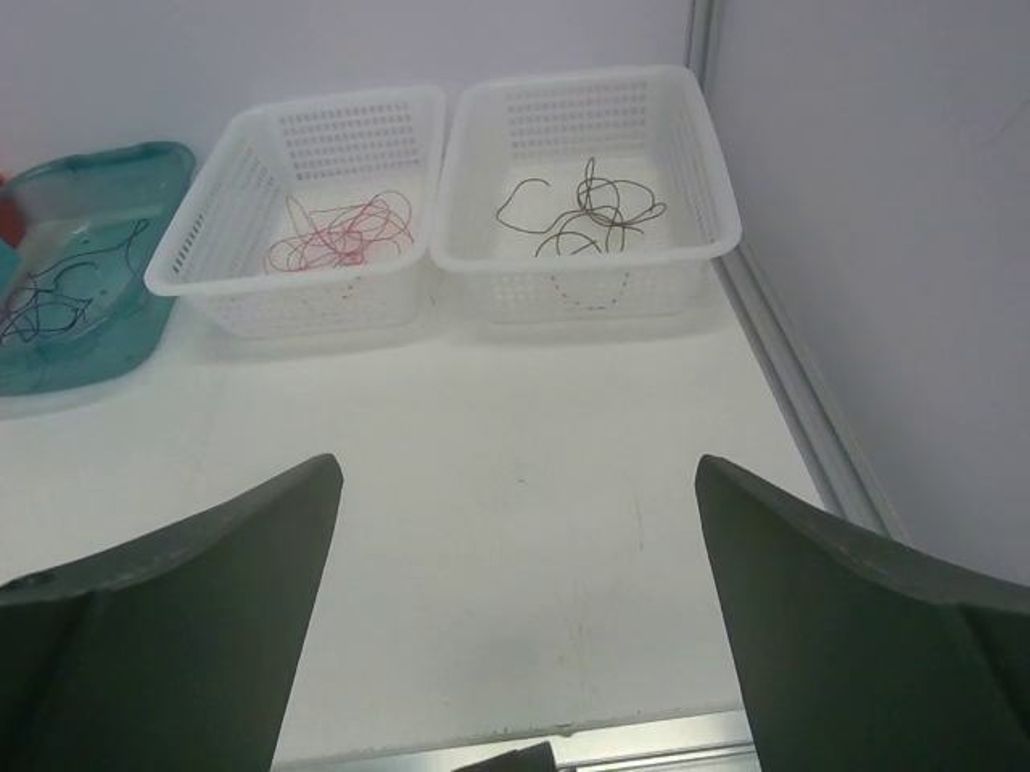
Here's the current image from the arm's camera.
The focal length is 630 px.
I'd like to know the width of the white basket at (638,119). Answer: About 0.264 meters
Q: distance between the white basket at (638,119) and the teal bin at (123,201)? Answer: About 0.675 meters
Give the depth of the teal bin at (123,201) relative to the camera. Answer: About 0.821 meters
